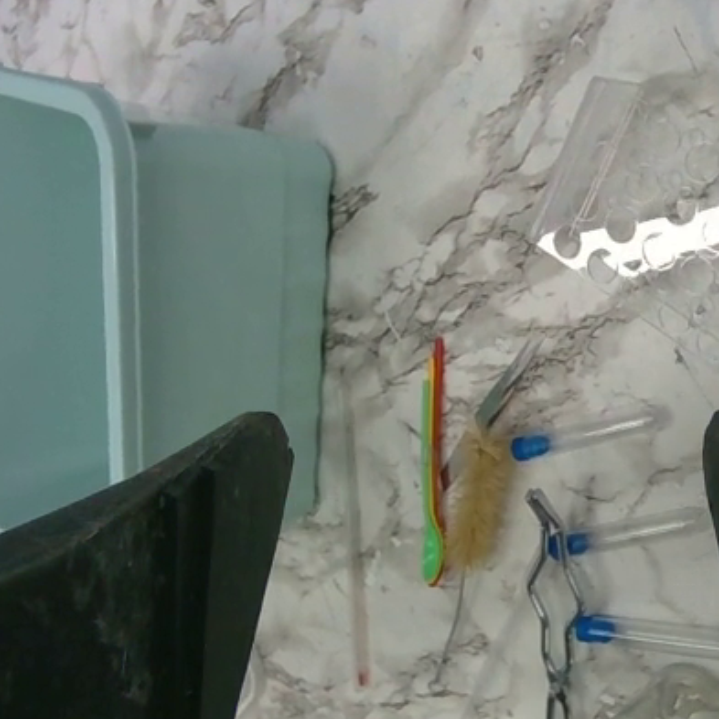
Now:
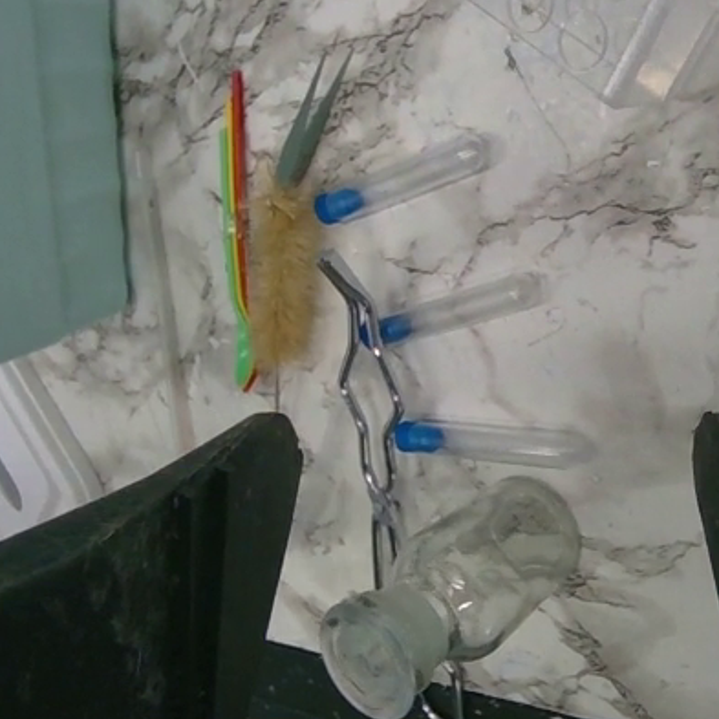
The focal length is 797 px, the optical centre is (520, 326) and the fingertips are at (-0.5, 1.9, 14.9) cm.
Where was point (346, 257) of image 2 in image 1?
[543, 490]
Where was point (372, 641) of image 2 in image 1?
out of view
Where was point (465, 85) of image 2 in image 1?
[641, 369]
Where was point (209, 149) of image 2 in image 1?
[408, 391]
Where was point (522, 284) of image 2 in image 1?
[687, 515]
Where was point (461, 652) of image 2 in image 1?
out of view
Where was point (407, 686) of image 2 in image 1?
out of view
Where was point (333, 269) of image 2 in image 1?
[539, 503]
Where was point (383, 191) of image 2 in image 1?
[570, 439]
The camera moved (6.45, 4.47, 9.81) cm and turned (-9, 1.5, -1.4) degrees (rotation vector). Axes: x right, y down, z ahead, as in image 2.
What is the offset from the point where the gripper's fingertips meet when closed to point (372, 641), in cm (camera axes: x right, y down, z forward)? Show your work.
Match in image 1: out of view, so can't triangulate
Depth ≈ 23.2 cm
Right of the camera = (x − centre x) × depth ÷ focal length = (372 − 520) × 23.2 ÷ 797 = -4.3 cm
Down from the camera = (y − centre y) × depth ÷ focal length = (641 − 326) × 23.2 ÷ 797 = 9.2 cm
Offset = (right, down, depth) − fingertips = (-4.3, 9.2, 23.2) − (-0.5, 1.9, 14.9) = (-3.8, 7.3, 8.3) cm
Between the fingers? no
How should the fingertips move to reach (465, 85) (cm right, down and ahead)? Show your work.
Match in image 1: (641, 369)
Lens distortion: small
With the camera's turn undone = (641, 369) rotated by (9, -1.5, 1.4) degrees = (621, 246)
Parallax in y = 246 − 85 = 161 px
Pixels from centre = 246 − 326 = -80 px
Depth = (focal length × move down − pixels from centre × move ahead) ÷ parallax = (797 × 4.47 − (-80) × 9.81) ÷ 161 = (3562.59 − (-784.8)) ÷ 161 = 4347.39 ÷ 161 = 27.0 cm
Right of the camera = (x − centre x) × depth ÷ focal length = (465 − 520) × 27.0 ÷ 797 = -1.9 cm
Down from the camera = (y − centre y) × depth ÷ focal length = (85 − 326) × 27.0 ÷ 797 = -8.2 cm
Offset = (right, down, depth) − fingertips = (-1.9, -8.2, 27.0) − (-0.5, 1.9, 14.9) = (-1.4, -10.1, 12.1) cm
Between the fingers? no
